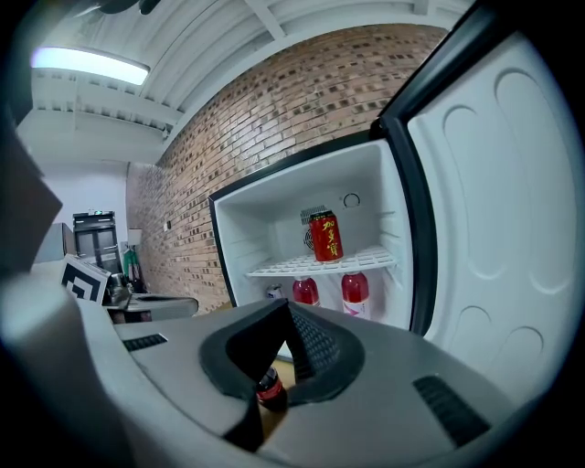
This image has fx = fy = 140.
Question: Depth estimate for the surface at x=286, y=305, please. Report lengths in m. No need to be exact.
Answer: 0.10m.

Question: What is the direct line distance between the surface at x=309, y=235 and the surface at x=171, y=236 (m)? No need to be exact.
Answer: 1.63m.

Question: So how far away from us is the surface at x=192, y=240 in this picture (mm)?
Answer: 1046mm.

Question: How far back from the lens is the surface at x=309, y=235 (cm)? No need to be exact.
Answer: 43cm.

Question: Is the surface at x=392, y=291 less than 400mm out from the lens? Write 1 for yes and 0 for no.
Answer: 1

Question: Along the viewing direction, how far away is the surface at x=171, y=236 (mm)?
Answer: 1249mm.

